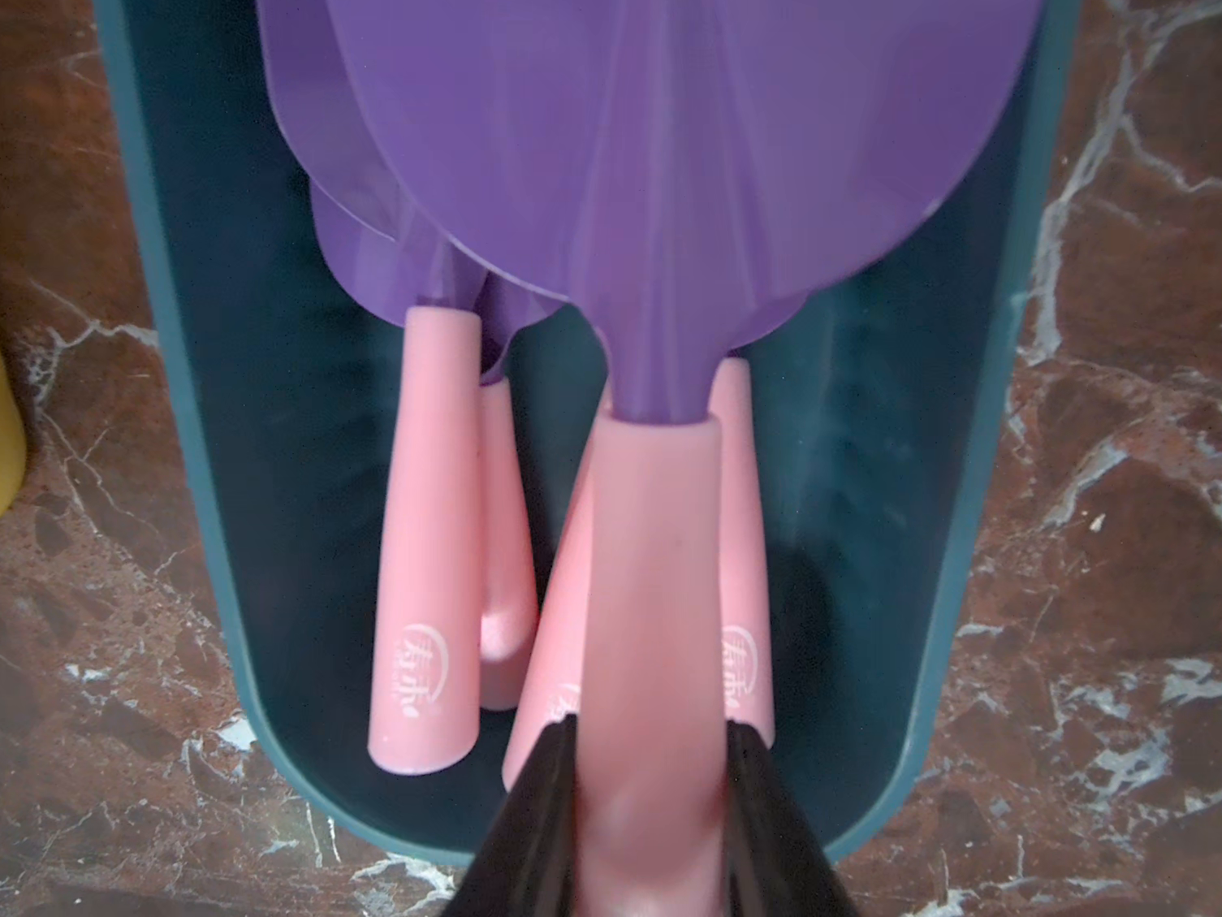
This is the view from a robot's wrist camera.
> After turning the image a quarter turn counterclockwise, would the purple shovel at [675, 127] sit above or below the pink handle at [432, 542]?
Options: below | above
above
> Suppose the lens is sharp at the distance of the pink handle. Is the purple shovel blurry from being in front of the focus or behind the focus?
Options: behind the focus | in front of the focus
in front of the focus
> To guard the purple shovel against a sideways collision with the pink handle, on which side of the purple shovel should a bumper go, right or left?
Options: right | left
left
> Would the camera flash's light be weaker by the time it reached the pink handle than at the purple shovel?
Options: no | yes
yes
